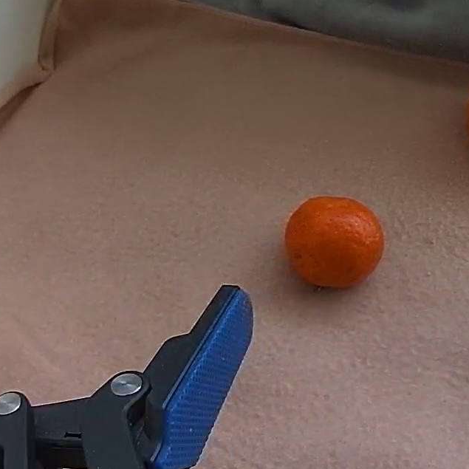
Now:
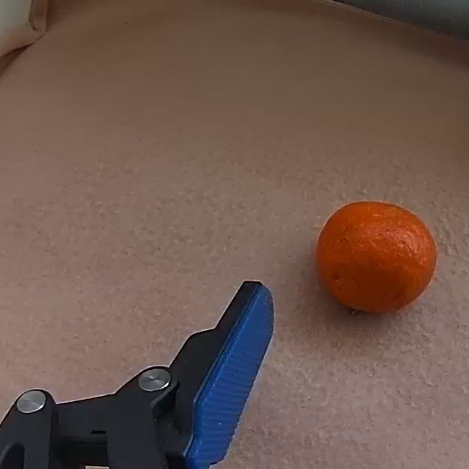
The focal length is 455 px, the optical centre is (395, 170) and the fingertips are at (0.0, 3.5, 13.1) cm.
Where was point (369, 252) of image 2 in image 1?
[322, 233]
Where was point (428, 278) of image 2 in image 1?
[378, 256]
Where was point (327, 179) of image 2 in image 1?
[297, 183]
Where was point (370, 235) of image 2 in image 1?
[323, 221]
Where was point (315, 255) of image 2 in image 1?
[284, 242]
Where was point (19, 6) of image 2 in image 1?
[28, 49]
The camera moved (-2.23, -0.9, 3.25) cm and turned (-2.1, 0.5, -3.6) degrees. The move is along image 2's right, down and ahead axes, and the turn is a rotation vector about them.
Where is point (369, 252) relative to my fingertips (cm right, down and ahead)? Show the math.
In image 1: (322, 233)
Lens distortion: small
Without the rotation = (322, 233) rotated by (2.1, -0.5, 3.6) degrees = (315, 211)
Disparity in x = 315 - 369 = -54 px
Pixels from centre = 315 - 395 = -80 px
Depth = (focal length × move right - pixels from centre × move ahead) / disparity = (455 × (-2.23) - (-80) × 3.25) / (-54) = (-1014.65 - (-260)) / (-54) = -754.65 / (-54) = 14.0 cm
Right of the camera = (x - centre x) × depth / focal length = (369 - 395) × 14.0 / 455 = -0.8 cm
Down from the camera = (y - centre y) × depth / focal length = (252 - 170) × 14.0 / 455 = 2.5 cm
Offset = (right, down, depth) - fingertips = (-0.8, 2.5, 14.0) - (0.0, 3.5, 13.1) = (-0.8, -1.0, 0.9) cm
Between the fingers? maybe
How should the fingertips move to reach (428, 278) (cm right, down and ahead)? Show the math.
In image 1: (378, 256)
Lens distortion: small
Without the rotation = (378, 256) rotated by (2.1, -0.5, 3.6) degrees = (369, 238)
Disparity in x = 369 - 428 = -59 px
Pixels from centre = 369 - 395 = -26 px
Depth = (focal length × move right - pixels from centre × move ahead) / disparity = (455 × (-2.23) - (-26) × 3.25) / (-59) = (-1014.65 - (-84.5)) / (-59) = -930.15 / (-59) = 15.8 cm
Right of the camera = (x - centre x) × depth / focal length = (428 - 395) × 15.8 / 455 = 1.1 cm
Down from the camera = (y - centre y) × depth / focal length = (278 - 170) × 15.8 / 455 = 3.8 cm
Offset = (right, down, depth) - fingertips = (1.1, 3.8, 15.8) - (0.0, 3.5, 13.1) = (1.1, 0.3, 2.7) cm
Between the fingers? no
